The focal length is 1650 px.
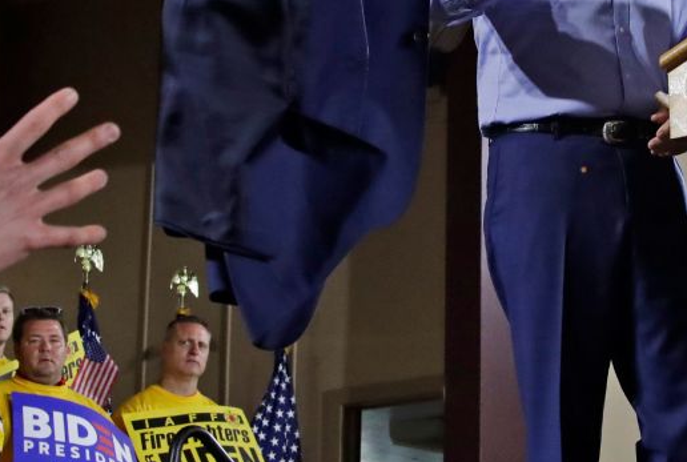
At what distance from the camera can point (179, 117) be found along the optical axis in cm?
158

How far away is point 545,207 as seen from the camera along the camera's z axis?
2217 mm

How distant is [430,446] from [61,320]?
3.23 metres

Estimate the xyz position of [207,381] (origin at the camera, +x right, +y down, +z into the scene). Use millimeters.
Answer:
(-534, 592, 6624)

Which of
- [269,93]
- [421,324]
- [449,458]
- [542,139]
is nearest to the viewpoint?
[269,93]

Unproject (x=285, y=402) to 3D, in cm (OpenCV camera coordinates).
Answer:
(-18, 54, 529)

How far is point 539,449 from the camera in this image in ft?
7.16

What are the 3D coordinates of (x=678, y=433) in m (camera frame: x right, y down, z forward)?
(0.45, 0.27, 2.18)

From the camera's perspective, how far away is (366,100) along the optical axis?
1729 millimetres

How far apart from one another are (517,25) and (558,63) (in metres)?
0.09

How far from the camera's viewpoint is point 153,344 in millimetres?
6654

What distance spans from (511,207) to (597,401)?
0.95ft

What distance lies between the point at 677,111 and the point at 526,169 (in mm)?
284

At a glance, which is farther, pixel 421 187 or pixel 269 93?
pixel 421 187

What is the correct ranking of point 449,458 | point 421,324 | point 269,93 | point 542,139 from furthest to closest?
point 421,324 > point 449,458 > point 542,139 > point 269,93

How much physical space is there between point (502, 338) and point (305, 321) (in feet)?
8.93

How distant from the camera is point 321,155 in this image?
173cm

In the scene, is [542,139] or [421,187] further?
[421,187]

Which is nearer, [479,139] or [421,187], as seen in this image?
[479,139]

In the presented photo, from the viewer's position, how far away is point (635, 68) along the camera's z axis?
2.34m

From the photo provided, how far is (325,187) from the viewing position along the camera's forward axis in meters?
1.73

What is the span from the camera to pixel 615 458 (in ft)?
16.1

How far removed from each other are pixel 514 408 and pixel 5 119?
3.53m
